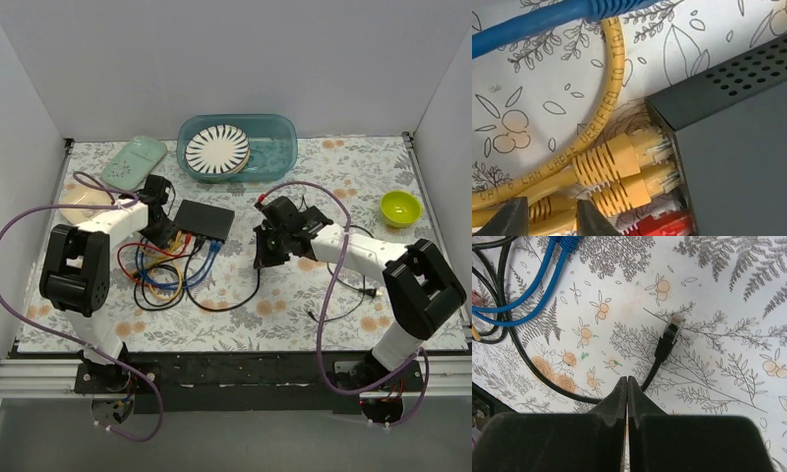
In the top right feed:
**How much distance separates the camera from the spot at pixel (523, 113), in centimetres? Number only.**
13.8

**I want the depth gap: how far behind the spot at pixel (552, 167) is the spot at pixel (757, 232), in centimetres? Number only.**
4.8

**depth from camera for the spot at pixel (749, 61)
Use centimetres. Number only.**
16.1

